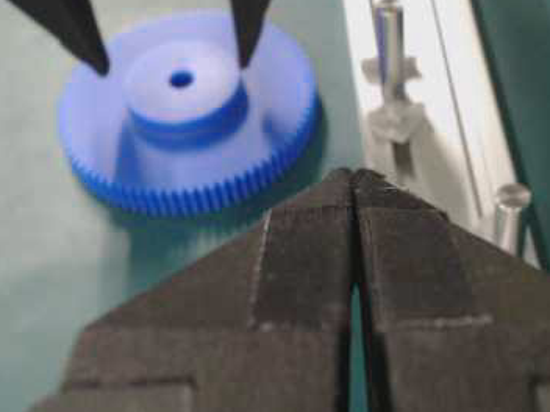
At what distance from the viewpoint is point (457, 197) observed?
1.382 feet

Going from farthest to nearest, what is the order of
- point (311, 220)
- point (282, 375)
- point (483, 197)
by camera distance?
point (483, 197), point (311, 220), point (282, 375)

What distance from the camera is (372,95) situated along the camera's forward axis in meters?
0.470

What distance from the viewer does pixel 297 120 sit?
47.1 centimetres

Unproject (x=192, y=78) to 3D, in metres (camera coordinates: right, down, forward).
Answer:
(-0.039, -0.060, 0.481)

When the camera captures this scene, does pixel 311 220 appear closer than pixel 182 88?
Yes

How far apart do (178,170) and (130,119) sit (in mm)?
42

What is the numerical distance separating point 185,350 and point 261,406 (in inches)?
0.43

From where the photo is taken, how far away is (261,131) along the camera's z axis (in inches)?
18.48

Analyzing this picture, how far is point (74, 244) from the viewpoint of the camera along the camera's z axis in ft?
1.510

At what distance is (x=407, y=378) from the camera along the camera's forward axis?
0.090 m

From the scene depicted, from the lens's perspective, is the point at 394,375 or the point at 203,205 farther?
the point at 203,205

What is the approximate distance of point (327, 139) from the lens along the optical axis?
48.2 centimetres

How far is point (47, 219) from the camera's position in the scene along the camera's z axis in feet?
1.548

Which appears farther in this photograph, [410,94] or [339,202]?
[410,94]

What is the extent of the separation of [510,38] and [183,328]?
1.454 feet

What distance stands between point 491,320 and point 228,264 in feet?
0.099

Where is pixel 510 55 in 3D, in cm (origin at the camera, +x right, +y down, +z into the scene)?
(11.8, -7.5, 50.0)

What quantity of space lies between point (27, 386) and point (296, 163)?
0.156 meters

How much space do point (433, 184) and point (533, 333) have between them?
33.8 cm

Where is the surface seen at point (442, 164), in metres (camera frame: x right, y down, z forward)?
(0.072, -0.018, 0.433)

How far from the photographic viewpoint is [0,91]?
0.532 meters

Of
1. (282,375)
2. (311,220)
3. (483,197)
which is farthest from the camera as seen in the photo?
(483,197)
